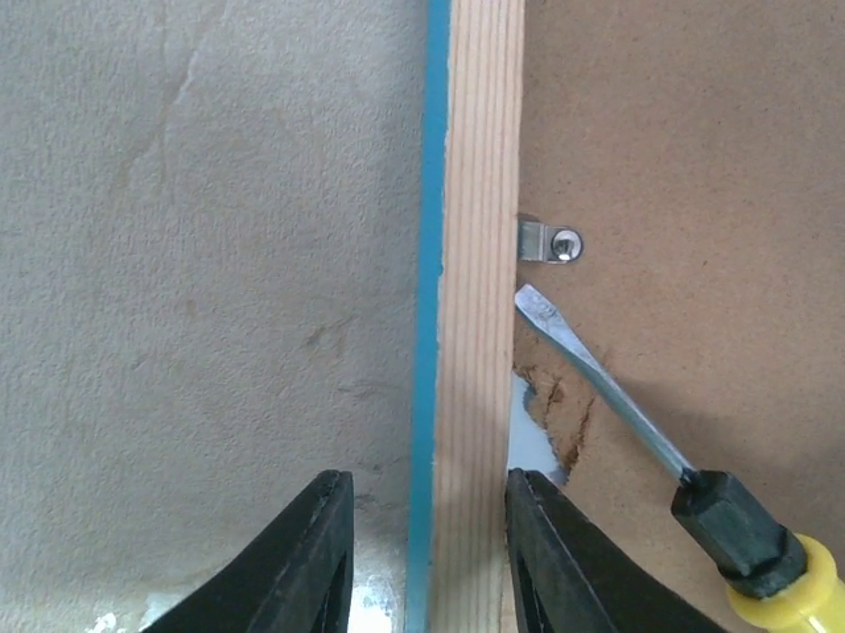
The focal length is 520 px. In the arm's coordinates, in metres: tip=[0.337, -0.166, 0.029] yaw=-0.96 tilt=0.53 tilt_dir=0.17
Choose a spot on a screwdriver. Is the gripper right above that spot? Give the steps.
Screwdriver: pixel (779, 572)
Where the gripper would land: (431, 500)
Offset right in the picture ~ 0.054 m
Offset up in the picture ~ -0.010 m
Picture right, in the arm's axes = (cos(yaw), sin(yaw)) = (cos(-0.96), sin(-0.96)) = (0.574, -0.819)
Picture up, in the arm's axes = (-sin(yaw), cos(yaw)) = (0.819, 0.574)
Move = offset right * picture right + offset up * picture up = 0.054 * (0.574, -0.819) + (-0.010) * (0.819, 0.574) = (0.023, -0.050) m
Target = tip + move = (0.337, -0.166) + (0.023, -0.050) = (0.360, -0.216) m
Distance to move = sqrt(0.023**2 + (-0.050)**2) = 0.055 m
Lined up (within 0.02 m)? 0.055 >= 0.02, so no
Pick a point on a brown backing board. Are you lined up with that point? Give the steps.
Brown backing board: pixel (684, 119)
Where the gripper would land: (431, 500)
Offset right in the picture ~ 0.060 m
Offset up in the picture ~ 0.077 m
Picture right, in the arm's axes = (cos(yaw), sin(yaw)) = (cos(-0.96), sin(-0.96)) = (0.574, -0.819)
Picture up, in the arm's axes = (-sin(yaw), cos(yaw)) = (0.819, 0.574)
Move = offset right * picture right + offset up * picture up = 0.060 * (0.574, -0.819) + 0.077 * (0.819, 0.574) = (0.098, -0.005) m
Target = tip + move = (0.337, -0.166) + (0.098, -0.005) = (0.435, -0.171) m
Distance to move = sqrt(0.098**2 + (-0.005)**2) = 0.098 m
Lined up (within 0.02 m)? 0.098 >= 0.02, so no
